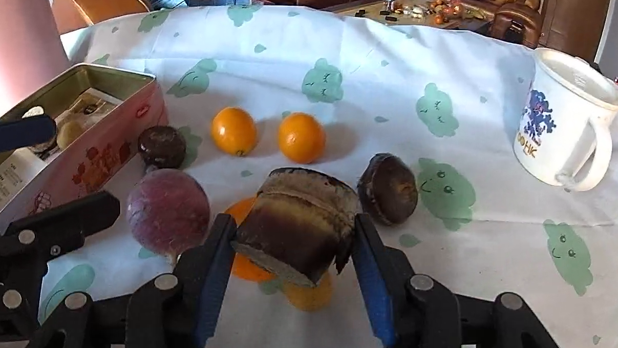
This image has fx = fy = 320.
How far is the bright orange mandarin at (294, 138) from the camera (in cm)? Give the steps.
Actual span ≈ 3.5 cm
Opposite edges: (278, 138), (325, 138)
Apparent span = 325 - 278 = 47 px
Depth = focal length · actual span / apparent span = 320 · 3.5 / 47 = 23.8 cm
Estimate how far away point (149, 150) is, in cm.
22.4
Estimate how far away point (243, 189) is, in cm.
22.0
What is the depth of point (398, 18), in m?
1.60
